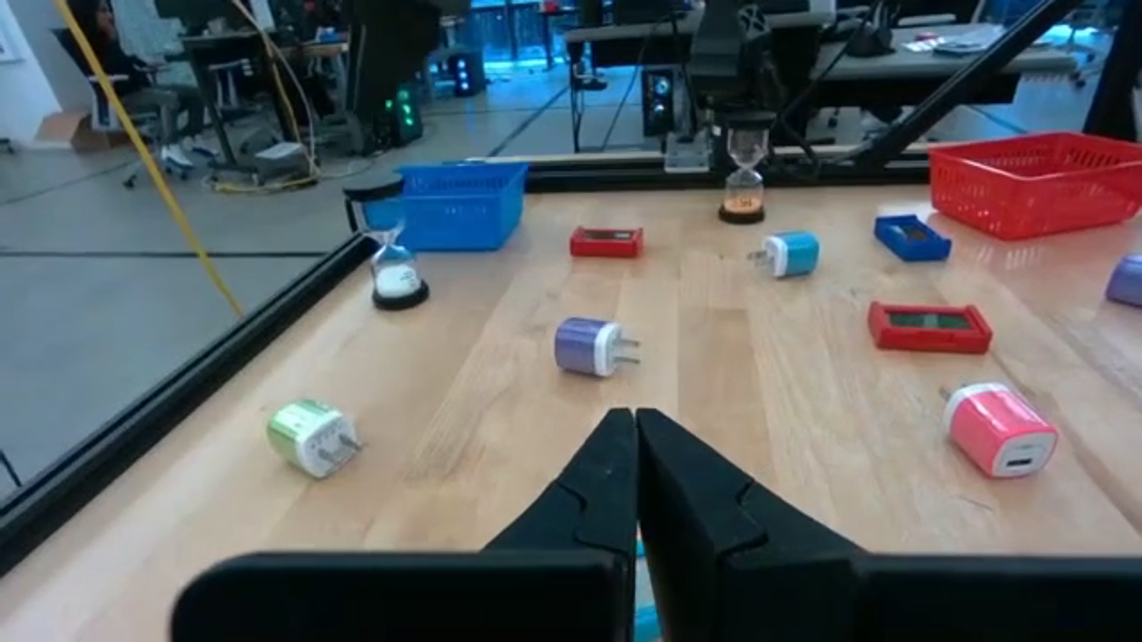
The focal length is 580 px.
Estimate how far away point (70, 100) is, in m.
4.76
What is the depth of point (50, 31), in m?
4.55
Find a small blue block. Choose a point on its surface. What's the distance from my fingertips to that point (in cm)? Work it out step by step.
Where the fingertips would meet: at (629, 428), depth ≈ 11.0 cm
Small blue block: at (914, 241), depth ≈ 46.2 cm
Forward = object depth - fingertip depth = 46.2 - 11.0 = 35.2 cm
Right of the fingertips ≈ 26.3 cm
Down from the fingertips ≈ -8.8 cm
Straight-line distance = sqrt(forward^2 + right^2 + down^2) = sqrt(35.2^2 + 26.3^2 + (-8.8)^2) = 44.8 cm
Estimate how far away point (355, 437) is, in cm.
31.0
